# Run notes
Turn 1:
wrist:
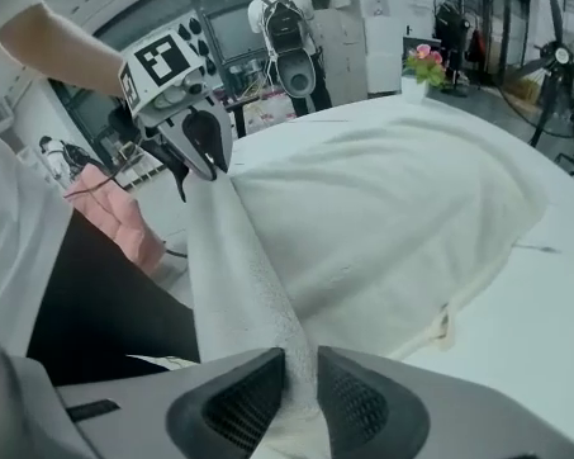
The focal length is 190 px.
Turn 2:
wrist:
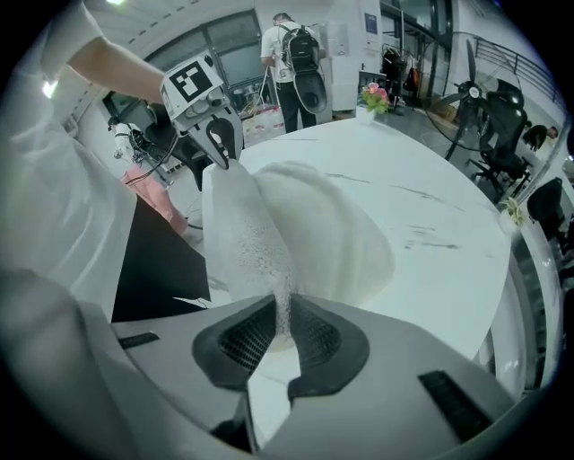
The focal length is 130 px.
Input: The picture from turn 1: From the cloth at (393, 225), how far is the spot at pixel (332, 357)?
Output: Roughly 0.147 meters in a straight line.
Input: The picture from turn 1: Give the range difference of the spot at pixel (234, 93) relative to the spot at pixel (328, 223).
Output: About 2.303 meters.
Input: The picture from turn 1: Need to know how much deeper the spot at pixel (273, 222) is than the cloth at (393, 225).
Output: Approximately 0.039 meters.
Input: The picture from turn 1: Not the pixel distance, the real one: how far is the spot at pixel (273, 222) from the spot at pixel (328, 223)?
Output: They're about 0.063 meters apart.
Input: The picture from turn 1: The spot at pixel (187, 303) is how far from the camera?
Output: Looks like 1.063 meters.
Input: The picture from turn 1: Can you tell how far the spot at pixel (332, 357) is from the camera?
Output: 0.085 meters or so.
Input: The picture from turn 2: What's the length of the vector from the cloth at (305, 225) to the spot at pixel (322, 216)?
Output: I get 0.033 meters.
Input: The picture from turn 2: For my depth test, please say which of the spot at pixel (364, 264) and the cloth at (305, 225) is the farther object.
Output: The cloth at (305, 225).
